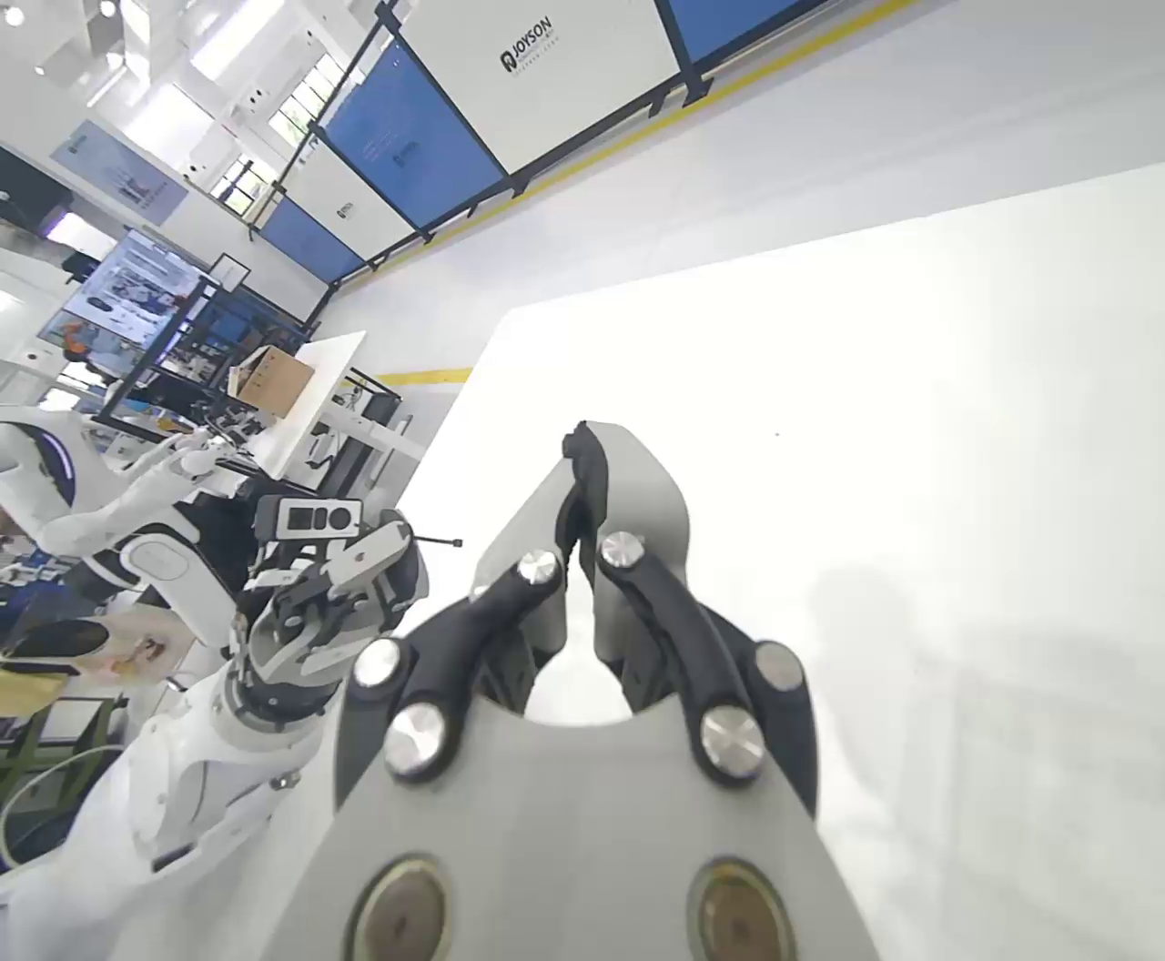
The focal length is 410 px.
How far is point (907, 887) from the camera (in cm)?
20.3
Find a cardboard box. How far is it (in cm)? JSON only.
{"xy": [268, 381], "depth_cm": 144.8}
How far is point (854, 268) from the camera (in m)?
0.374
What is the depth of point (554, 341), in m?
0.593
